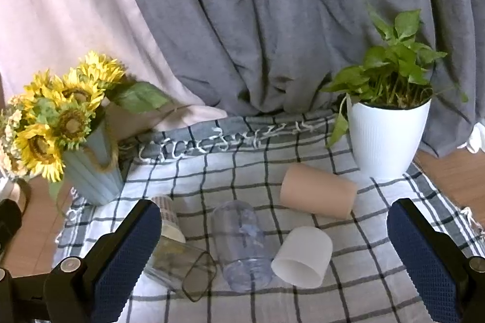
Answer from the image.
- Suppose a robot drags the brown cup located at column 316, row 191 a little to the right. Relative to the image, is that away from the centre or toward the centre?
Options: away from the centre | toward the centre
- away from the centre
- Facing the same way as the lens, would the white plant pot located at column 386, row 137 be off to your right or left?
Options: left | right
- right
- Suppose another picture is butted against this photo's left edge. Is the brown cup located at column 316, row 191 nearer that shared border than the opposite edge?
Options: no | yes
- no
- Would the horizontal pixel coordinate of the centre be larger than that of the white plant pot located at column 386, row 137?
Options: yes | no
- no
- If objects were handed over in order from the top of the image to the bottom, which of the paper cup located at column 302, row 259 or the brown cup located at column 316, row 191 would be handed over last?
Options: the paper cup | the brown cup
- the paper cup
